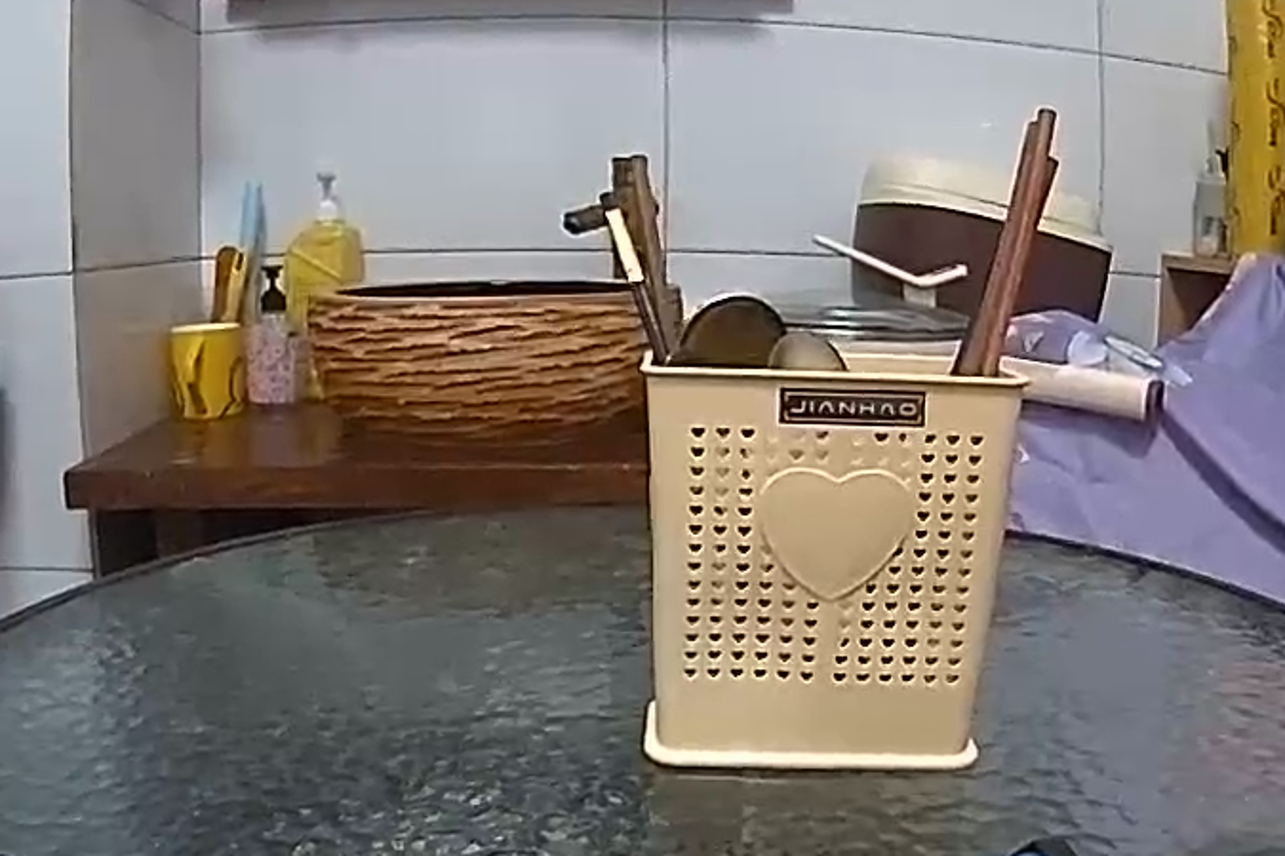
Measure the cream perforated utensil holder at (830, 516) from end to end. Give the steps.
Physical size ≈ 13.0 cm
Endpoints: (654, 558), (997, 560)
Size in pixels = √((997 − 654)² + (560 − 558)²) = 343 px
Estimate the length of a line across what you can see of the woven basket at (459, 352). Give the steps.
Physical size ≈ 13.3 cm
Endpoints: (475, 285), (477, 431)
Size in pixels = √((477 − 475)² + (431 − 285)²) = 146 px
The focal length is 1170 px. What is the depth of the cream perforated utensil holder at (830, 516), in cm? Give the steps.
Distance from the camera = focal length × physical size ÷ size in pixels = 1170 × 13.0 ÷ 343 = 44.3 cm
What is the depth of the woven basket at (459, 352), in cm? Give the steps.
Distance from the camera = focal length × physical size ÷ size in pixels = 1170 × 13.3 ÷ 146 = 106.6 cm
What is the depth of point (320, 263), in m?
1.375
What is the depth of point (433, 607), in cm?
65.2
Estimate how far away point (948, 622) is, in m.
0.422
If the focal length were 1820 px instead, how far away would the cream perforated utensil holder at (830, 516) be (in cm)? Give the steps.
Distance from the camera = focal length × physical size ÷ size in pixels = 1820 × 13.0 ÷ 343 = 69.0 cm
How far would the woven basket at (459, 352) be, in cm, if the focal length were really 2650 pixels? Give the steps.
Distance from the camera = focal length × physical size ÷ size in pixels = 2650 × 13.3 ÷ 146 = 241.4 cm
